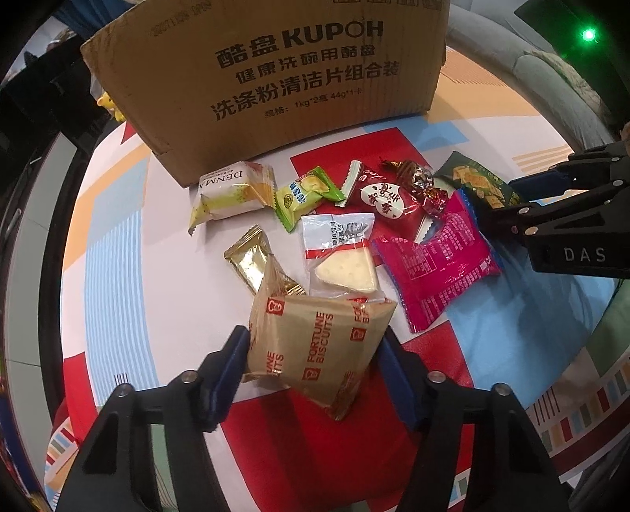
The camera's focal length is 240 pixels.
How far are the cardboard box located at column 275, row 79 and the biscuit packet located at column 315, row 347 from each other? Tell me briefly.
14.8 cm or so.
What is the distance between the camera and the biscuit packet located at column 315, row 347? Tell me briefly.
Estimated at 9.2 cm.
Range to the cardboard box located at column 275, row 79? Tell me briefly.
Close to 11.2 cm.
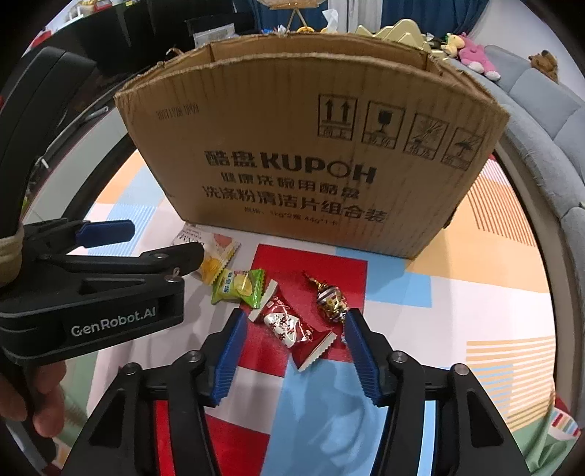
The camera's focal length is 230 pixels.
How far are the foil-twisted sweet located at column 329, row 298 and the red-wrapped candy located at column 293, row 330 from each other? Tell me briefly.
3.4 cm or so.
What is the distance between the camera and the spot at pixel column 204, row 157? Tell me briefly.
Estimated at 12.6 cm.
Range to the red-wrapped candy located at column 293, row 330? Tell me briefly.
Close to 14.2 cm.
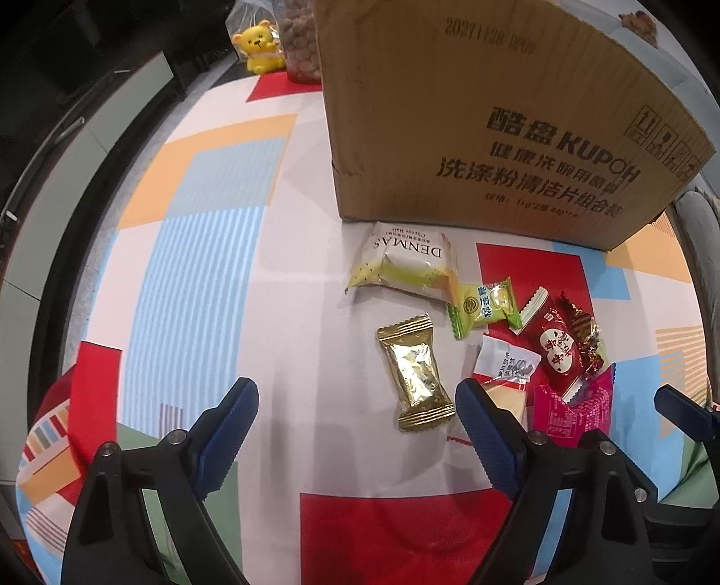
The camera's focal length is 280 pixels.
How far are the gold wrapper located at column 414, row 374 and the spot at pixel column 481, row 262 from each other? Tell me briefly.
8.3 cm or so.
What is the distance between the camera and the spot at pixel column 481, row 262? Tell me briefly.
Estimated at 16.1 cm.
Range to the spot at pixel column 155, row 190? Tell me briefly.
Close to 20.1 cm.
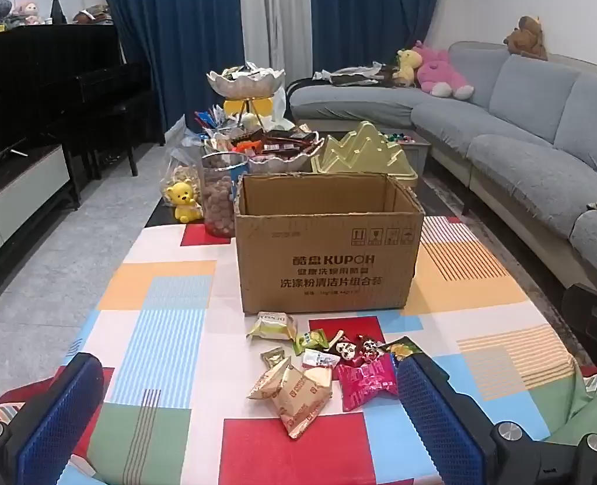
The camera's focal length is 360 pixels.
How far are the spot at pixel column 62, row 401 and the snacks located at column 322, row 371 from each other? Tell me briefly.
35.0 cm or so.
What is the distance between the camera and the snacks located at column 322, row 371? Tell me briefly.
Estimated at 39.3 cm.
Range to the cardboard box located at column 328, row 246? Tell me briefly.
Close to 42.6 cm.
